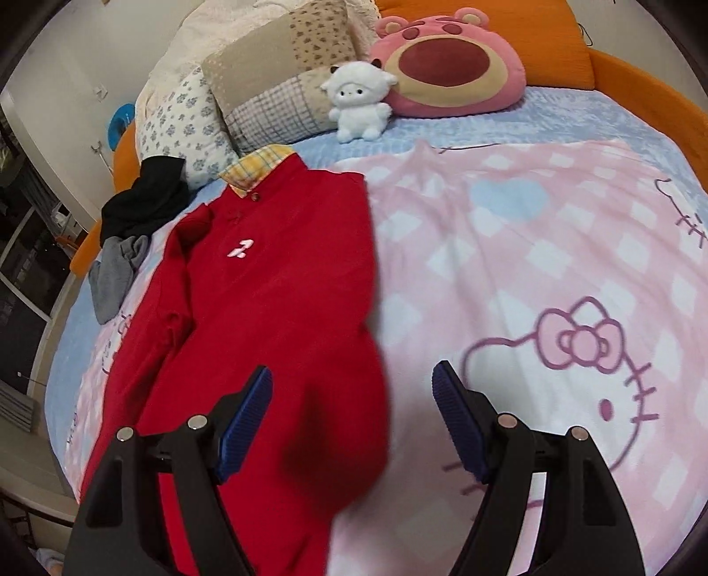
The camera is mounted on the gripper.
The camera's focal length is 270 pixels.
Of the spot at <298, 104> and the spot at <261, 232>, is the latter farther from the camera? No.
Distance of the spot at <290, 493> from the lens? 0.133 m.
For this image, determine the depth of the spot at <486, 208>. 0.230 m.
